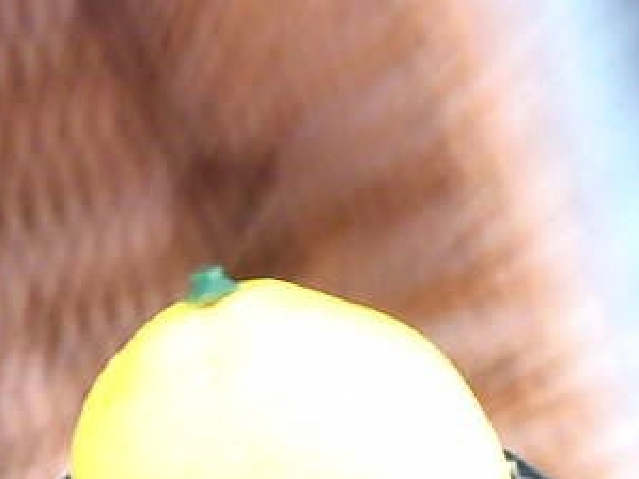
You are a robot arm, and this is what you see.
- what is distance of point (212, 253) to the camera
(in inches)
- Around 8.0in.
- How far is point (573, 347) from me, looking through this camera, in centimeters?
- Around 16.8cm.
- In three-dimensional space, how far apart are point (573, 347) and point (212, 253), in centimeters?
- Around 7.7cm.
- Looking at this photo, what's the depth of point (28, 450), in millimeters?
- Around 189mm.
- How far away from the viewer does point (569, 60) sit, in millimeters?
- Around 243mm.
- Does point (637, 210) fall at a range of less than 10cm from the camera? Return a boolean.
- False
